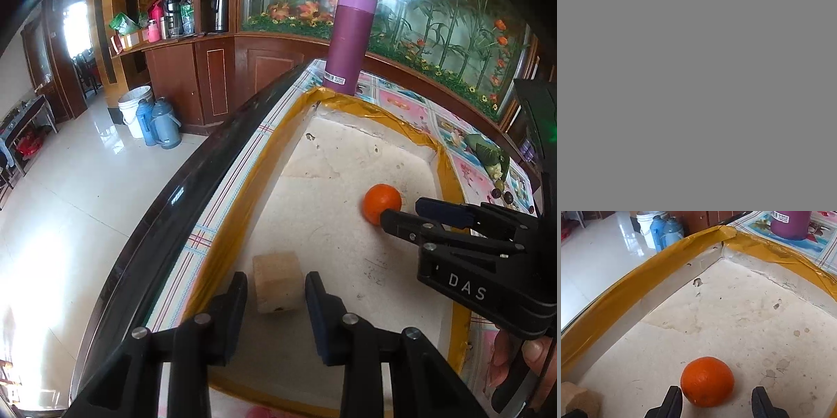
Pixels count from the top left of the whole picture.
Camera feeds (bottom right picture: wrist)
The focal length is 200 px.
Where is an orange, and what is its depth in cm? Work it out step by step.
Position in the image: (707, 381)
Endpoints: (680, 382), (734, 382)
Apparent size = 734 - 680 = 54 px
Real size ≈ 3.7 cm
Distance = focal length · real size / apparent size = 200 · 3.7 / 54 = 13.7 cm
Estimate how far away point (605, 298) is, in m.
0.146
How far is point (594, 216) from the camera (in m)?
2.612
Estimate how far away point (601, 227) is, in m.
2.324
